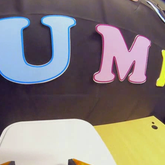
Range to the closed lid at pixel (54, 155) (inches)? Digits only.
6.5
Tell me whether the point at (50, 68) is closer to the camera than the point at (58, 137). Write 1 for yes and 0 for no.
0
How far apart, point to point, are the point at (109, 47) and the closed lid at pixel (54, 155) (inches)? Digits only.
19.2
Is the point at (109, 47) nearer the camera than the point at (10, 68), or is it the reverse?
point at (10, 68)
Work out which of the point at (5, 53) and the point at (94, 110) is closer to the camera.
point at (5, 53)
